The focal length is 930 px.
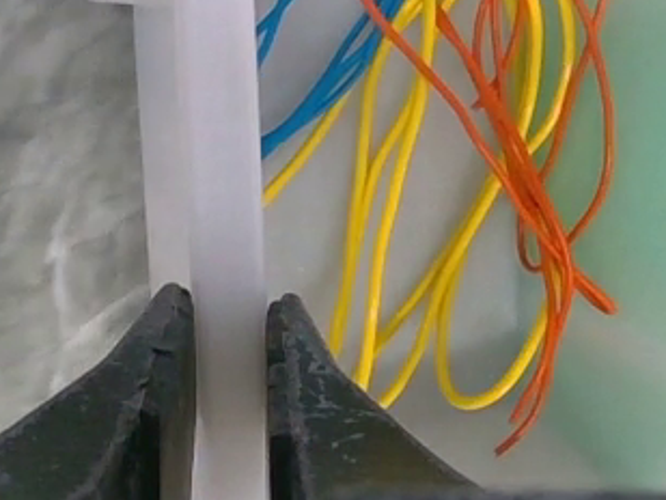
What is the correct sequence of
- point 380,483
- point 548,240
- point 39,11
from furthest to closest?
point 548,240 → point 39,11 → point 380,483

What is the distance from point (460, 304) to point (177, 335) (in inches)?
5.56

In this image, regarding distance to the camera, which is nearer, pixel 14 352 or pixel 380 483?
pixel 380 483

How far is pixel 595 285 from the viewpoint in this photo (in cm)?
23.1

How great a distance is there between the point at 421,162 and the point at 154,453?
0.521 ft

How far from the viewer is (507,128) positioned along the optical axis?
22.7 cm

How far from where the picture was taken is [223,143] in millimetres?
133

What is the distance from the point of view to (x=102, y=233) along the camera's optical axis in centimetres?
21.9

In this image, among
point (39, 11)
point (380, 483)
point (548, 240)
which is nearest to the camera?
point (380, 483)

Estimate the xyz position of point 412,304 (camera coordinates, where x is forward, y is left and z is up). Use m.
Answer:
(0.243, -0.020, -0.014)

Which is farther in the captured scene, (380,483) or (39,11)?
(39,11)

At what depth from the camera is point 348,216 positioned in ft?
0.764

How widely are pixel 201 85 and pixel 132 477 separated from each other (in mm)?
65

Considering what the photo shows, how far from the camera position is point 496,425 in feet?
0.854

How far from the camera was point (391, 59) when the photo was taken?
22.5cm

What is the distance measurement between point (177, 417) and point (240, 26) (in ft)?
0.180

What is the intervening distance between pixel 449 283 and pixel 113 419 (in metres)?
0.161

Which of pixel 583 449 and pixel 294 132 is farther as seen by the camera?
pixel 583 449

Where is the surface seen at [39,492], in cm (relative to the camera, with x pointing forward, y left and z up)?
(7.3, 2.3, -1.9)

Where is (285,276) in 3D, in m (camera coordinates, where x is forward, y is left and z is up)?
(0.231, 0.012, -0.006)

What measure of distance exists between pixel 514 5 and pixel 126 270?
113 mm

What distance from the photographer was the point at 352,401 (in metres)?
0.098

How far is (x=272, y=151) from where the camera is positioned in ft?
0.722
